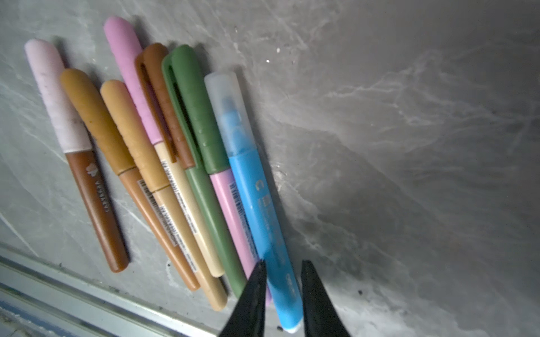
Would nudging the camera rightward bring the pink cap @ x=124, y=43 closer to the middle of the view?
no
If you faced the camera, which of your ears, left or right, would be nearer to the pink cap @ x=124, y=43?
right
